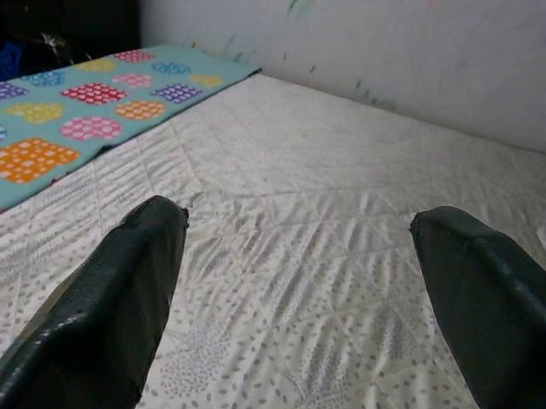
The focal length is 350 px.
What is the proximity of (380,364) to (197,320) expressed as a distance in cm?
23.3

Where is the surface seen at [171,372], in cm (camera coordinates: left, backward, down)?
(11.0, -38.0, 18.5)

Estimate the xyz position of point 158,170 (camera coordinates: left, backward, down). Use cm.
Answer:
(22.7, -69.5, -6.3)

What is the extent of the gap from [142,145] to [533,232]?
2.828ft

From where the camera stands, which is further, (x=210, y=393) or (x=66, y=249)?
(x=66, y=249)

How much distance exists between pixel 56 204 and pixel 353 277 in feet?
1.611

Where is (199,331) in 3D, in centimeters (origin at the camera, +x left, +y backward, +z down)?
(8.9, -42.6, 15.7)

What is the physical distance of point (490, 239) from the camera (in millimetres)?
74

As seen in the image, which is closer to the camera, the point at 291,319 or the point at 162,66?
the point at 291,319

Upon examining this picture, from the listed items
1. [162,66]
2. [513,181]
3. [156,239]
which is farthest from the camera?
[162,66]

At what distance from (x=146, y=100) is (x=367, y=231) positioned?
67.9 centimetres

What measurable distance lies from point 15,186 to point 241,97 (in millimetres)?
673

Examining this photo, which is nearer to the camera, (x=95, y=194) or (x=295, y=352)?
(x=295, y=352)

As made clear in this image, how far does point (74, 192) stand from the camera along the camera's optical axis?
0.602 metres

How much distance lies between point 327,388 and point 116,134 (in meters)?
0.668

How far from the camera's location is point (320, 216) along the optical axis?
65.7 cm

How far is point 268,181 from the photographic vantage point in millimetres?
722

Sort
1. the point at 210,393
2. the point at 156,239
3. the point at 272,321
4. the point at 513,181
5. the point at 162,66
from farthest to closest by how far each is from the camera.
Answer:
the point at 162,66, the point at 513,181, the point at 272,321, the point at 210,393, the point at 156,239

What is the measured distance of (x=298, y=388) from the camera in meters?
0.390

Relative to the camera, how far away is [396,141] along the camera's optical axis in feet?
3.319

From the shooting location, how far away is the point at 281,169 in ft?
2.527

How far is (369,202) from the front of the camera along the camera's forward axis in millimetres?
726

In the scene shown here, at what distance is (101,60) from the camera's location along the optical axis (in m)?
1.127
